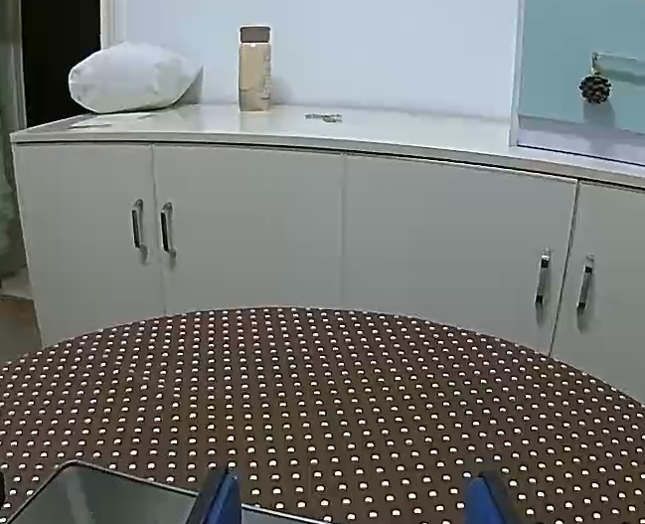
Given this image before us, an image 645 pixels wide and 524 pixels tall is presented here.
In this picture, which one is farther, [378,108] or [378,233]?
[378,108]

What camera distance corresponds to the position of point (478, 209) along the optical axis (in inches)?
37.10

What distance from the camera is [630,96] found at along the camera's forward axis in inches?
34.99

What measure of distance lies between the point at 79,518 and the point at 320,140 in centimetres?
83.9

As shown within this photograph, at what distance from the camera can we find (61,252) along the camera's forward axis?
4.181 feet

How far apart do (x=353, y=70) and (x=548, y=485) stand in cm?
124.2

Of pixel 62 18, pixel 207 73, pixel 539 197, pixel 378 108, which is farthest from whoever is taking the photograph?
pixel 62 18

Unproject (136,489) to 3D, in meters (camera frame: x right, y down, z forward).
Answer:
(-0.074, 0.087, 0.222)

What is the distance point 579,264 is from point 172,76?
3.438ft

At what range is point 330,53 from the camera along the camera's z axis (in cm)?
141.4

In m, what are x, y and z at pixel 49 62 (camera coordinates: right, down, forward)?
(-1.087, -0.819, 2.200)

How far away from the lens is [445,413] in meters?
0.380

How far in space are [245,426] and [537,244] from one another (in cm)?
68.8

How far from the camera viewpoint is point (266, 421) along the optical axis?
0.373m

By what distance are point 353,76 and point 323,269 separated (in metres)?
0.572

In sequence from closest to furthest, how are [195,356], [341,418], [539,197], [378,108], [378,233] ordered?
[341,418]
[195,356]
[539,197]
[378,233]
[378,108]

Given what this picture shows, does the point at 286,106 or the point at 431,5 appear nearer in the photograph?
the point at 431,5

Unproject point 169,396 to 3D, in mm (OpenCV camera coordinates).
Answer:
(-103, 88, 397)

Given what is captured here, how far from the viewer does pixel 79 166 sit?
1.183 m

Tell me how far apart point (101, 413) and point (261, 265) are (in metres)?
0.740

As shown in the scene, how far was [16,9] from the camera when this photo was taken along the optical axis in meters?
2.193

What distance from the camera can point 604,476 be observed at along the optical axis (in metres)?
0.313

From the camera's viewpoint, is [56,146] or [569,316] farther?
[56,146]
